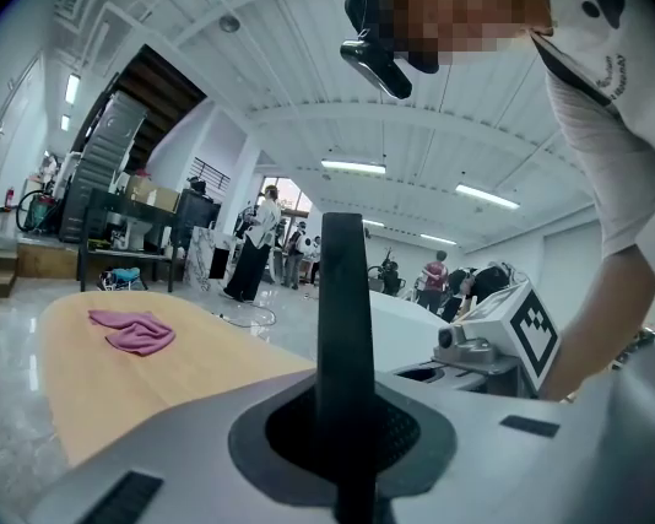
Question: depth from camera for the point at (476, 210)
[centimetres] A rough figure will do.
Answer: 293 centimetres or so.

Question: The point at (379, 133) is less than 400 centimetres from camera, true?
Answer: Yes

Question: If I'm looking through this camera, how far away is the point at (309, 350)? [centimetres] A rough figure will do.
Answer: It's 146 centimetres away.

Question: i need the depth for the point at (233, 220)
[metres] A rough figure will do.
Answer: 2.86 metres or so.

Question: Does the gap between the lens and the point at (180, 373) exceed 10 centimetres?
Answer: Yes

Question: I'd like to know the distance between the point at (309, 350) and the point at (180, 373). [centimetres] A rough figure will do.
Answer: ~133 centimetres

